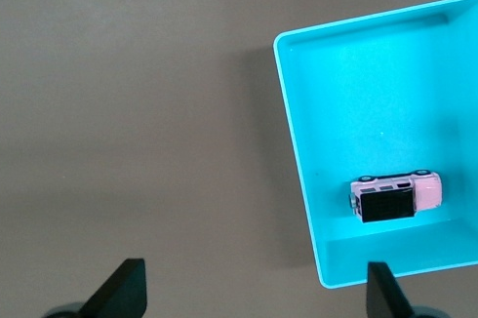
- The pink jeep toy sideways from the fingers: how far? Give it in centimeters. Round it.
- Should be 16 centimetres right.
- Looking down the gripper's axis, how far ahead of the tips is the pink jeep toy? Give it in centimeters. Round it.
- Estimated 32 centimetres.
